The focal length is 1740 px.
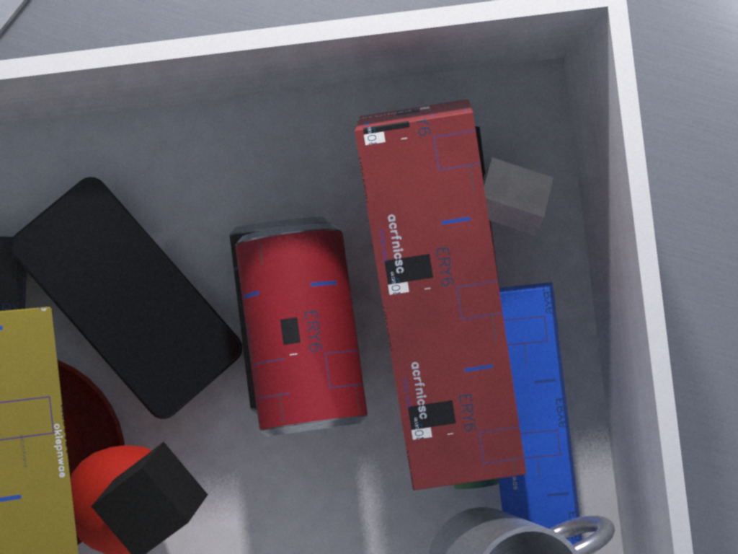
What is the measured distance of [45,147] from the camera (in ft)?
3.820

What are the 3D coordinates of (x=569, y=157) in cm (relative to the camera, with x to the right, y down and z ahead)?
(13.4, -8.0, 116.4)

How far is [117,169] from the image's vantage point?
1164 mm

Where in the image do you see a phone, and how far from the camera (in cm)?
(126, 297), 113.2 cm

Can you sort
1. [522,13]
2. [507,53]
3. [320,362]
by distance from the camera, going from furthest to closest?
[507,53]
[320,362]
[522,13]

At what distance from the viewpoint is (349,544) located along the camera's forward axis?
3.818 ft

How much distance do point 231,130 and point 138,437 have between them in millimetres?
214

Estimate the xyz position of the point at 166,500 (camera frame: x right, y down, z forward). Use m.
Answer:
(-0.118, 0.131, 1.015)

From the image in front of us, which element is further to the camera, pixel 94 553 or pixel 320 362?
pixel 94 553

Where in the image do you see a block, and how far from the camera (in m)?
[150,500], 1.017 m

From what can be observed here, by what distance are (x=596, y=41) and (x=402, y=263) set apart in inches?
6.79

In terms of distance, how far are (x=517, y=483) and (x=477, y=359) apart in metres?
0.122

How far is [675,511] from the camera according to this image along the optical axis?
94.7 centimetres

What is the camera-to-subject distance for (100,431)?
115.2 cm

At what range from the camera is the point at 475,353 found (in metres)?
0.991

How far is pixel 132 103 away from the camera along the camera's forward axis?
3.709 ft

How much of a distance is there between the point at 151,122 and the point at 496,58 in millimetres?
235

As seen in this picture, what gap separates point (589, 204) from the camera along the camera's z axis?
44.26 inches

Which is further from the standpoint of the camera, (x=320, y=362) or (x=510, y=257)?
(x=510, y=257)
